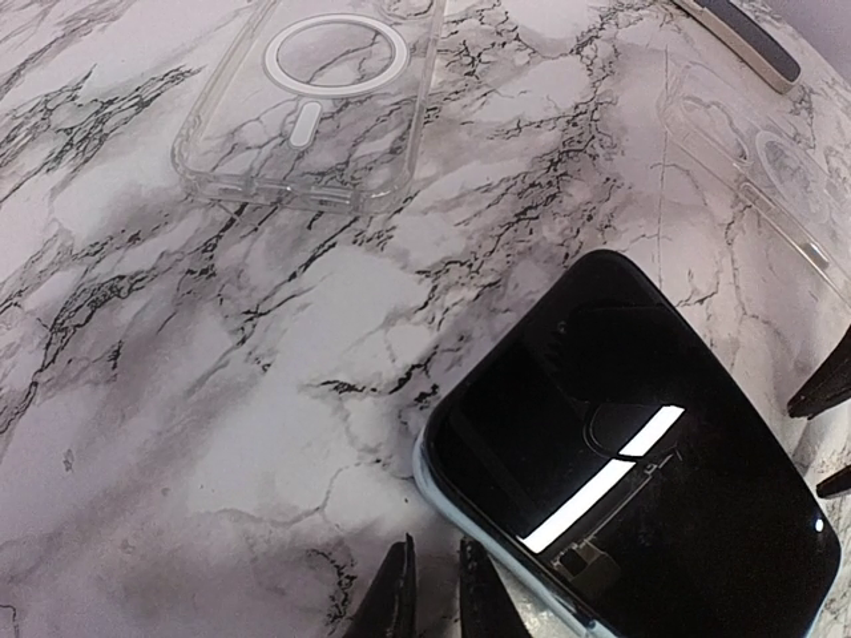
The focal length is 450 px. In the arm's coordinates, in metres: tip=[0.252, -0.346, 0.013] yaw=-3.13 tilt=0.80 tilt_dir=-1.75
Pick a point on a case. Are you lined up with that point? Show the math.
Case: pixel (306, 120)
Going straight down, the gripper lands at: (433, 558)
Gap right in the image: about -0.042 m
Gap up in the image: about 0.129 m
Image right, in the arm's axes = (cos(yaw), sin(yaw)) = (cos(-3.13), sin(-3.13)) = (-1.000, -0.012)
Image up, in the arm's axes = (-sin(yaw), cos(yaw)) = (0.012, -1.000)
Move = gap right * image right + gap up * image up = -0.042 * (-1.000, -0.012) + 0.129 * (0.012, -1.000) = (0.044, -0.128) m
Target = tip + move = (0.252, -0.346) + (0.044, -0.128) = (0.296, -0.474) m
Distance to move = sqrt(0.044^2 + (-0.128)^2) = 0.135 m
Lined up (within 0.02 m)? 0.135 >= 0.02, so no
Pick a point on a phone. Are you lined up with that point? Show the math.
Phone: pixel (599, 452)
Going straight down, the gripper lands at: (433, 558)
Gap right in the image: about 0.034 m
Gap up in the image: about 0.023 m
Image right, in the arm's axes = (cos(yaw), sin(yaw)) = (cos(-3.13), sin(-3.13)) = (-1.000, -0.012)
Image up, in the arm's axes = (-sin(yaw), cos(yaw)) = (0.012, -1.000)
Move = gap right * image right + gap up * image up = 0.034 * (-1.000, -0.012) + 0.023 * (0.012, -1.000) = (-0.034, -0.023) m
Target = tip + move = (0.252, -0.346) + (-0.034, -0.023) = (0.218, -0.369) m
Distance to move = sqrt((-0.034)^2 + (-0.023)^2) = 0.041 m
Lined up (within 0.02 m)? 0.041 >= 0.02, so no
